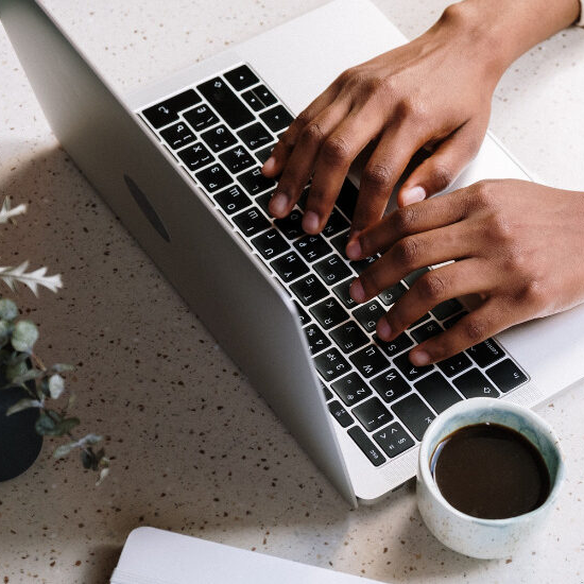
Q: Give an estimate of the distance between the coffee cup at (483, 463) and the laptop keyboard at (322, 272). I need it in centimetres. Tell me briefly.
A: ~17.5 centimetres
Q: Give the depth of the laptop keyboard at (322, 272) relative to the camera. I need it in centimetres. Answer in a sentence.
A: The camera is 76.6 centimetres from the laptop keyboard at (322, 272).
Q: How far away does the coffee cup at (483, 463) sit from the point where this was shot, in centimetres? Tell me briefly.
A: 65.6 centimetres from the camera.
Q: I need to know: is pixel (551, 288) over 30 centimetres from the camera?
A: Yes
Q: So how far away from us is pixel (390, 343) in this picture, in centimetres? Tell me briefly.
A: 73.3 centimetres or so.
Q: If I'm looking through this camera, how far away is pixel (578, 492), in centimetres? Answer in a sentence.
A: That's 70.0 centimetres.
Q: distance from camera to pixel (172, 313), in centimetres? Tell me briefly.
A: Around 76.4 centimetres.
